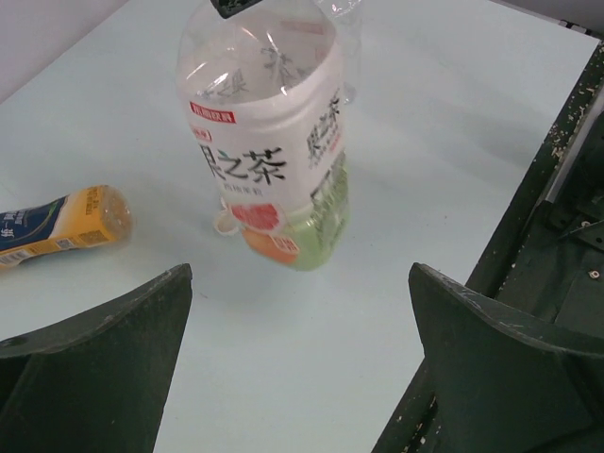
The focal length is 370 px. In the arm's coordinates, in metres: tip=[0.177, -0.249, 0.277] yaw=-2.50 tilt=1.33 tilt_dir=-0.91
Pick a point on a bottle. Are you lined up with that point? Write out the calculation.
Bottle: at (260, 68)
Spot straight below the gripper: (320, 355)
Gap right in the picture ≈ -0.017 m
Gap up in the picture ≈ 0.093 m
Picture right, in the arm's axes = (cos(yaw), sin(yaw)) = (cos(-2.50), sin(-2.50)) = (-0.801, -0.598)
Picture up, in the arm's axes = (-sin(yaw), cos(yaw)) = (0.598, -0.801)
Move = gap right * picture right + gap up * picture up = -0.017 * (-0.801, -0.598) + 0.093 * (0.598, -0.801) = (0.069, -0.064) m
Goal = tip + move = (0.177, -0.249) + (0.069, -0.064) = (0.246, -0.313) m
Distance to move = sqrt(0.069^2 + (-0.064)^2) = 0.094 m
Lined up (within 0.02 m)? 0.094 >= 0.02, so no
